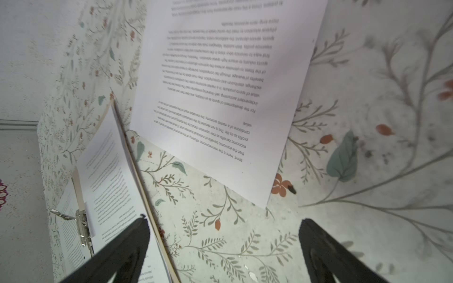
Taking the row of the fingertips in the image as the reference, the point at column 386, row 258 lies below it.
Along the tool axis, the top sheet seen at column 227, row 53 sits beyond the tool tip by 0.114 metres.
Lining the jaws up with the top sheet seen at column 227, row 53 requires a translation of 0.004 metres to the right and 0.086 metres up.
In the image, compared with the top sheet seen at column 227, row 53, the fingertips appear lower.
